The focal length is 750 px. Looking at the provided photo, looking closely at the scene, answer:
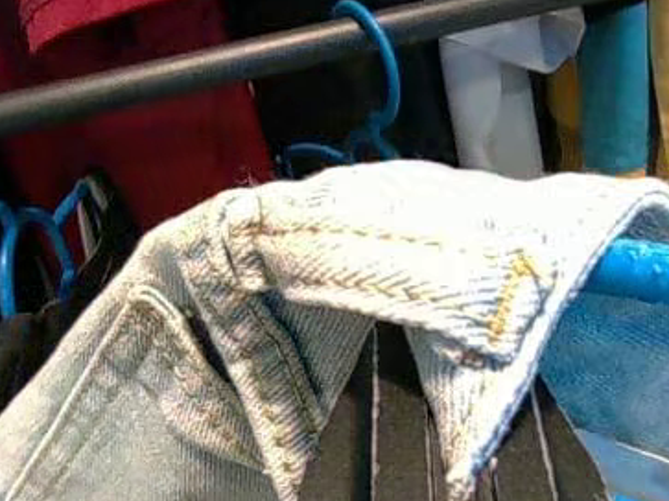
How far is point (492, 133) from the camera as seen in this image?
0.511 meters

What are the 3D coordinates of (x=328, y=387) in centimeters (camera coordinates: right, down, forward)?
(-0.1, 1.8, 10.1)

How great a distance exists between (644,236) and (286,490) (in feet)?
0.187

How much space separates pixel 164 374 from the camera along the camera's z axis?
118mm

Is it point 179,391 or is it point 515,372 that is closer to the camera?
point 515,372

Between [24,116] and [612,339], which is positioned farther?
[24,116]

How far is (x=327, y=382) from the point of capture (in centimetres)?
10.1

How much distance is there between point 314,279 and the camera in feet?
0.286

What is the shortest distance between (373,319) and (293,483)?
0.088 feet

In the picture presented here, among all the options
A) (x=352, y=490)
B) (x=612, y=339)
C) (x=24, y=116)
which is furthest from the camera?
(x=24, y=116)

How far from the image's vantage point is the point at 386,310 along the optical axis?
79mm

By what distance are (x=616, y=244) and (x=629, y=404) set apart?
5.6 cm

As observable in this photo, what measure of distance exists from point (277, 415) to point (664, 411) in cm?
6.8

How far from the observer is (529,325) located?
7.4 centimetres

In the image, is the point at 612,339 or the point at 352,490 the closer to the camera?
the point at 352,490

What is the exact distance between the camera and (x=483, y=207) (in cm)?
8.2

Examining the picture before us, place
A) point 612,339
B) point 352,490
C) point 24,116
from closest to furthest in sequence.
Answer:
point 352,490 → point 612,339 → point 24,116

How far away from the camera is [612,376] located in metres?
0.122

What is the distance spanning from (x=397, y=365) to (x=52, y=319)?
24.3 centimetres

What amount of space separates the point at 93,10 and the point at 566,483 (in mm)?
273

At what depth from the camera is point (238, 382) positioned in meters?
0.102

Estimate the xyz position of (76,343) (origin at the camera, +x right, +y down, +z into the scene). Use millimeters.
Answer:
(-41, 15, 123)

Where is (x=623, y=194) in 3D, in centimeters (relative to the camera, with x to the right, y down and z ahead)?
(3.3, -0.6, 8.4)
